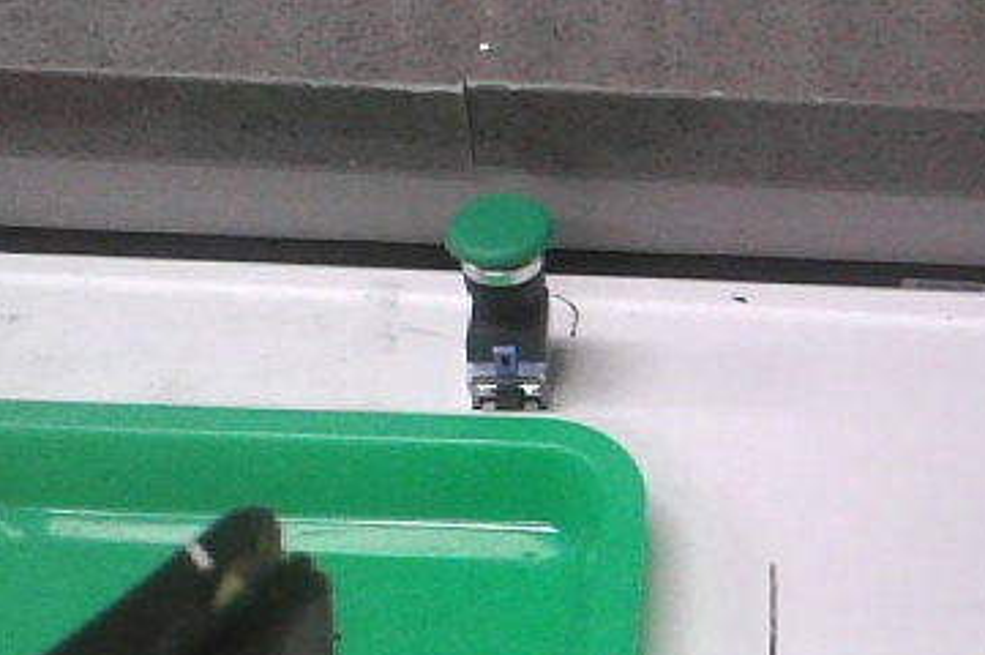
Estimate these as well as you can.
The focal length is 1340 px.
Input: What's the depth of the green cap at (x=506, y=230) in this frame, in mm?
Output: 480 millimeters
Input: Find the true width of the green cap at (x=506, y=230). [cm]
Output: 3.7 centimeters
